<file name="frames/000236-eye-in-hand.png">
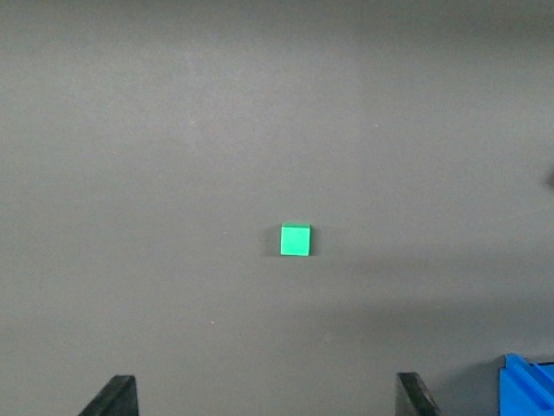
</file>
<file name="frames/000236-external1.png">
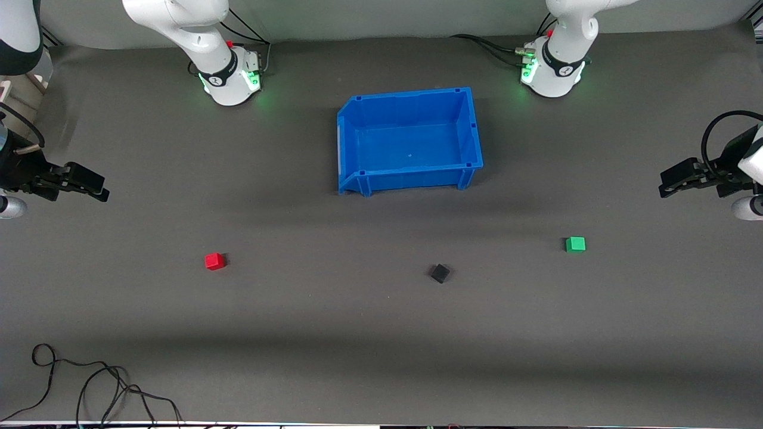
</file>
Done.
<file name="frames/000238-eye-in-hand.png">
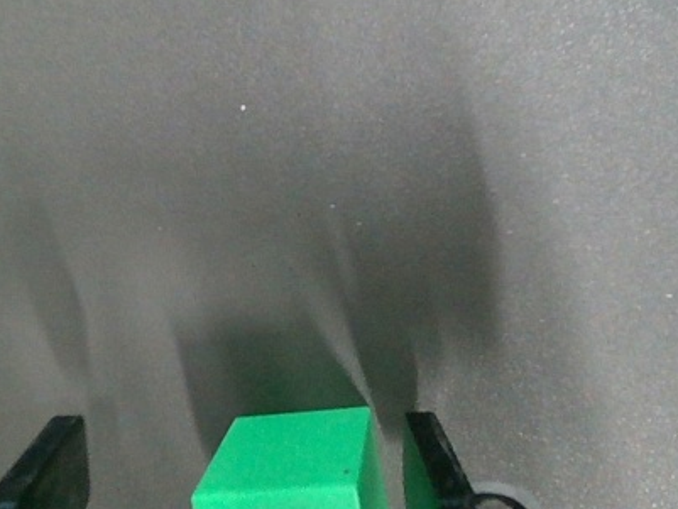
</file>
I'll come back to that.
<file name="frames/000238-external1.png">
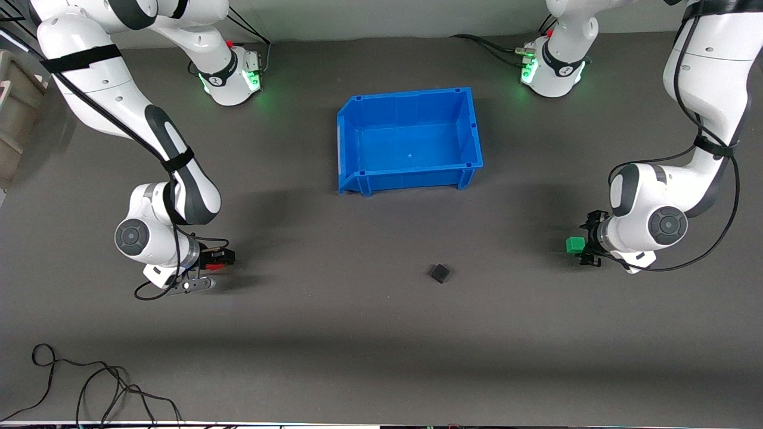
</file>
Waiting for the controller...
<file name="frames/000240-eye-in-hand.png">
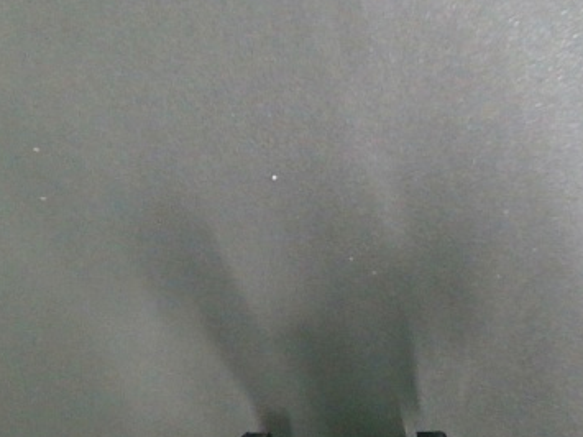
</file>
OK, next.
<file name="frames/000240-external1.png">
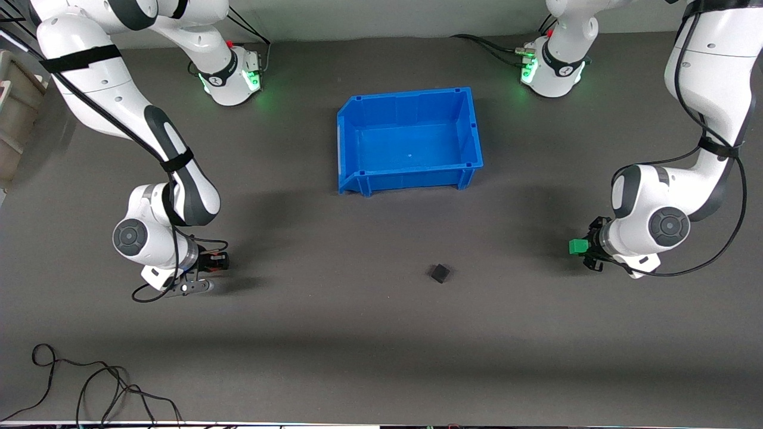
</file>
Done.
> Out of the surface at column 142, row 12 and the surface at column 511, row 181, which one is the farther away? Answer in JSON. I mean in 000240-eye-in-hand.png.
{"result": "surface at column 142, row 12"}
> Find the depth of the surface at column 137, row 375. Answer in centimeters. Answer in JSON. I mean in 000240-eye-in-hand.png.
{"result_cm": 18.6}
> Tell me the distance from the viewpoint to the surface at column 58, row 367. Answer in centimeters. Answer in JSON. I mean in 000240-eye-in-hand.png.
{"result_cm": 19.3}
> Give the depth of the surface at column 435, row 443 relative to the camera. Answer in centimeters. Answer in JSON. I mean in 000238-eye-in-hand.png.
{"result_cm": 14.1}
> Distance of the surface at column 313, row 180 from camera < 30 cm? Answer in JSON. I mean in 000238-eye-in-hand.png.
{"result": true}
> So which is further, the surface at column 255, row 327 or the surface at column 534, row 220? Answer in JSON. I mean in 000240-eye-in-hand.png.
{"result": "surface at column 255, row 327"}
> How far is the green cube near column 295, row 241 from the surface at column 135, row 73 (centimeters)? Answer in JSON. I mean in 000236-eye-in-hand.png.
{"result_cm": 28.9}
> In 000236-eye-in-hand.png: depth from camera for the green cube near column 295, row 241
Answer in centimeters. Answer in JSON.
{"result_cm": 55.8}
